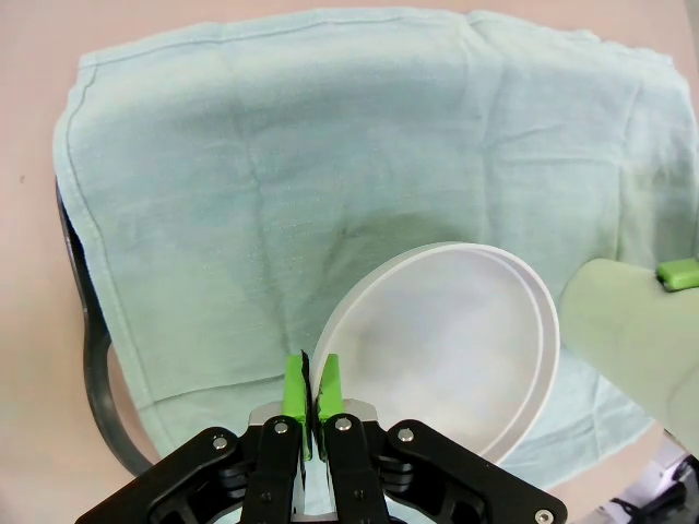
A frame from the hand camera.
(1) Depth estimate for the whitish grey bowl seen at [442, 349], please. Measure in cm.
Solution: 18.5
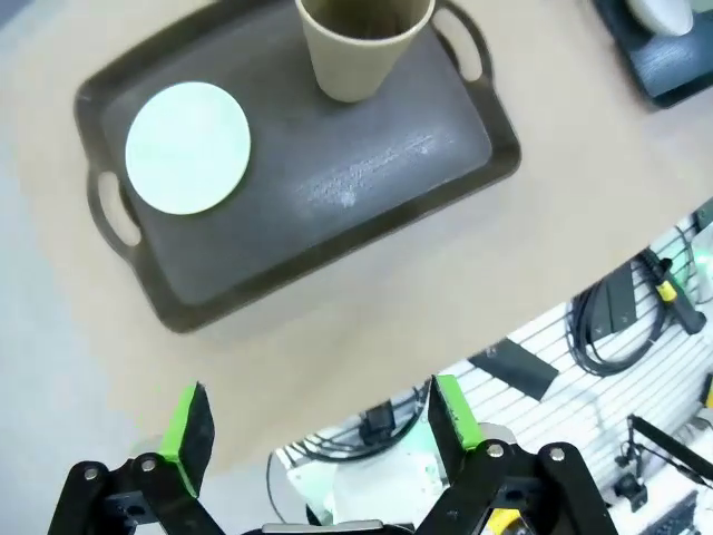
(2) Depth estimate for the tray seen at [333, 191], please. Measure in cm.
Solution: 37.8
